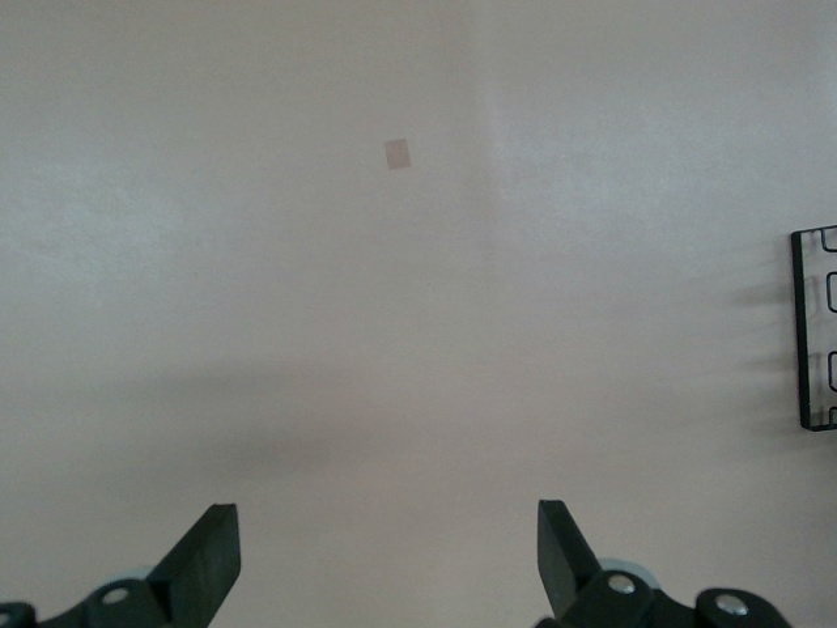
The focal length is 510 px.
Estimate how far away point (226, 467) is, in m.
0.570
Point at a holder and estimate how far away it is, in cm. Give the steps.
Location: (801, 329)
Opposite edges: (813, 229), (813, 431)
Apparent size = 431 − 229 = 202 px
Actual size ≈ 22.8 cm
Distance = focal length × actual size / apparent size = 510 × 22.8 / 202 = 57.6 cm
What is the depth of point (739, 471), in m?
0.580
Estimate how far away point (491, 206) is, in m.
0.544
